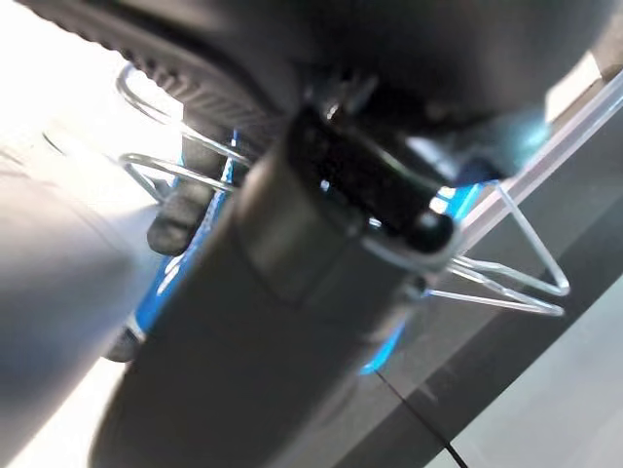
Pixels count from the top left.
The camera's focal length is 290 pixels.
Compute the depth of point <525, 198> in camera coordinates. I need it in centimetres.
45.7 centimetres.
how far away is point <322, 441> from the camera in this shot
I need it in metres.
0.467 metres.
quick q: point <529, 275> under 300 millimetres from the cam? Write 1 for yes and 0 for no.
0
